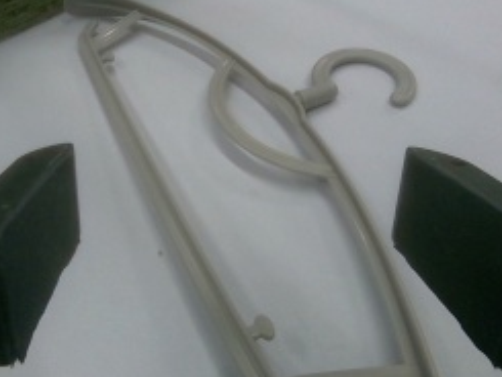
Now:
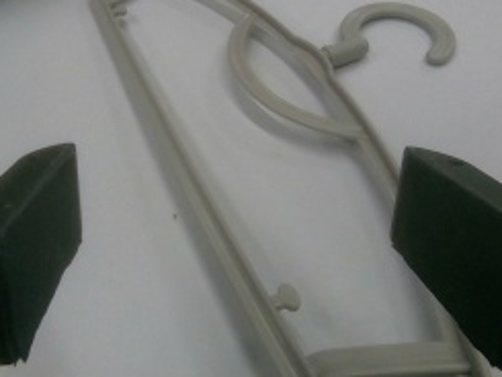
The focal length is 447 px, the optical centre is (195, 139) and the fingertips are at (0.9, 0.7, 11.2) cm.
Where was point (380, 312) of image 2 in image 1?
[348, 339]
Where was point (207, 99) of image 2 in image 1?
[190, 141]
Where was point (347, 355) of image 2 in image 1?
out of view
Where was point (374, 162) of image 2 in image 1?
[343, 199]
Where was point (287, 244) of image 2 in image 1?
[264, 278]
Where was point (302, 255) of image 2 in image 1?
[277, 287]
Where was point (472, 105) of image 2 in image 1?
[432, 144]
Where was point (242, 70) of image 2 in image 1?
[222, 113]
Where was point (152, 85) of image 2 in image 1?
[138, 128]
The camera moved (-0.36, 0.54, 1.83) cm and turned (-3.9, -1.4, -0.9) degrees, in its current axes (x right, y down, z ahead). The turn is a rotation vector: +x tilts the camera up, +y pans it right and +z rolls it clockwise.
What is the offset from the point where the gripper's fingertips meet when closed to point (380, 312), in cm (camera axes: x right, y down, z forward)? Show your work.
Same point in image 1: (348, 339)
Lens distortion: small
Without the rotation = (348, 339) rotated by (3.9, 1.4, 0.9) degrees = (353, 307)
Parallax in x = 353 - 380 = -27 px
Pixels from centre = 353 - 195 = 158 px
Depth = (focal length · move right - pixels from centre · move ahead) / parallax = (447 · (-0.36) - 158 · 1.83) / (-27) = (-160.92 - 289.14) / (-27) = -450.06 / (-27) = 16.7 cm
Right of the camera = (x - centre x) · depth / focal length = (380 - 195) · 16.7 / 447 = 6.9 cm
Down from the camera = (y - centre y) · depth / focal length = (312 - 139) · 16.7 / 447 = 6.5 cm
From the fingertips = (right, down, depth) - fingertips = (6.9, 6.5, 16.7) - (0.9, 0.7, 11.2) = (6.0, 5.8, 5.5) cm
Would the fingertips close on that exact spot? no
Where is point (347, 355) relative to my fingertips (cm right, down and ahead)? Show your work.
Same point in image 1: out of view, so can't triangulate
Estimated depth ≈ 15.9 cm
Right of the camera = (x - centre x) · depth / focal length = (347 - 195) · 15.9 / 447 = 5.4 cm
Down from the camera = (y - centre y) · depth / focal length = (355 - 139) · 15.9 / 447 = 7.7 cm
From the fingertips = (right, down, depth) - fingertips = (5.4, 7.7, 15.9) - (0.9, 0.7, 11.2) = (4.5, 7.0, 4.7) cm
Would the fingertips close on that exact spot? no
